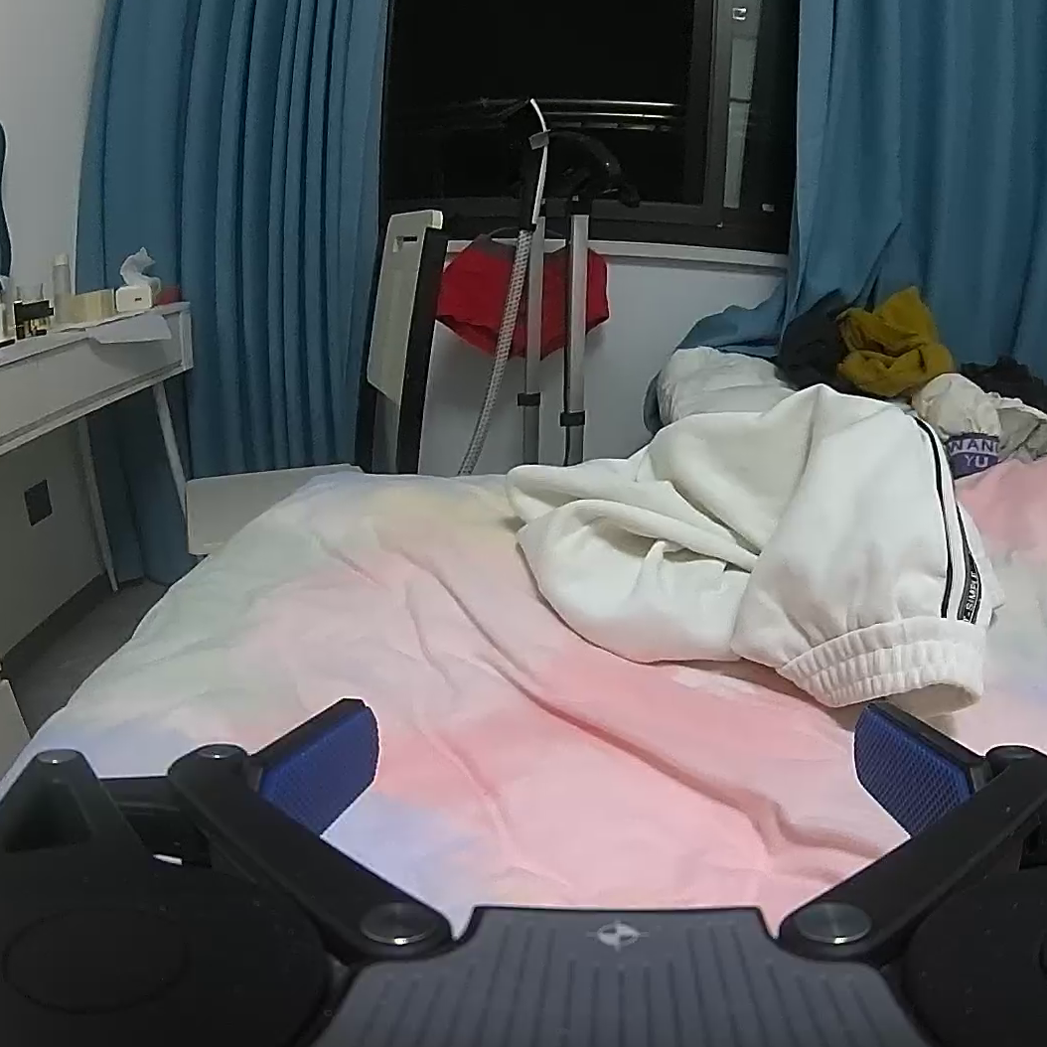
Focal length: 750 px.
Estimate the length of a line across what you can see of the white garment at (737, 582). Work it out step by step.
Real span ≈ 29.5 cm
Endpoints: (567, 622), (973, 527)
Span in the image = √((973 - 567)² + (622 - 527)²) = 417 px
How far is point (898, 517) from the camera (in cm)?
44.9
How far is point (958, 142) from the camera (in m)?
1.58
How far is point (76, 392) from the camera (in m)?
1.23
